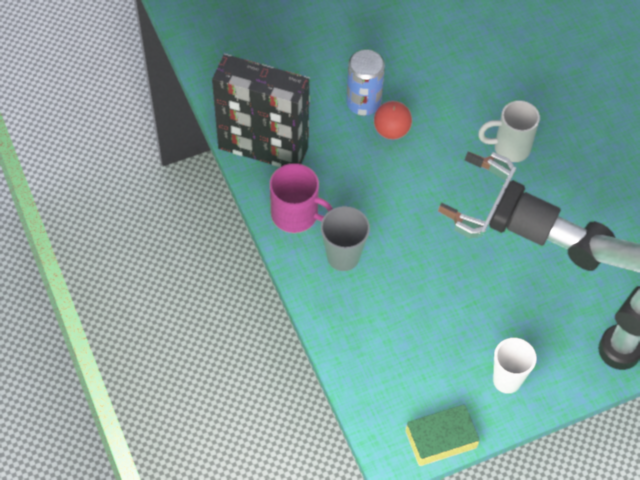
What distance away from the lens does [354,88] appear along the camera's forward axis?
2.409m

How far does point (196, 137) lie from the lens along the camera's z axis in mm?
3125

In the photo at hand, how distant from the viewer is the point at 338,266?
7.520 feet

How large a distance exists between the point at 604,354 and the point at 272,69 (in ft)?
2.430

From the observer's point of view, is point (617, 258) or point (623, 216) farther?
point (623, 216)

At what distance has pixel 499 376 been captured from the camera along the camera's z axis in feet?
7.053

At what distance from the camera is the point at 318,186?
2284 mm

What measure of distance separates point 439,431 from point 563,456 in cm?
78.4

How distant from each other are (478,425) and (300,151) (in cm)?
58.6

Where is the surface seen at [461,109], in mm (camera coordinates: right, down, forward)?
(267, -246, 2486)

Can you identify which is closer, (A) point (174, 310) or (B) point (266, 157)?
(B) point (266, 157)

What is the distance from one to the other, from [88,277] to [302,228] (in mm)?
849

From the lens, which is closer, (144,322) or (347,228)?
(347,228)

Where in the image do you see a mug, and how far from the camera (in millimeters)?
(295, 198), 2377 millimeters

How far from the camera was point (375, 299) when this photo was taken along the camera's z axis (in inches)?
89.85

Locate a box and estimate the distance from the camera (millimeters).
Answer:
(261, 111), 2279 millimeters

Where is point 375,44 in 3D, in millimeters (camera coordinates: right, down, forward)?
(108, -380, 2559)

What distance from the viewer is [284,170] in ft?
7.583

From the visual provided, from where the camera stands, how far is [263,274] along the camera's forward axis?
3028mm
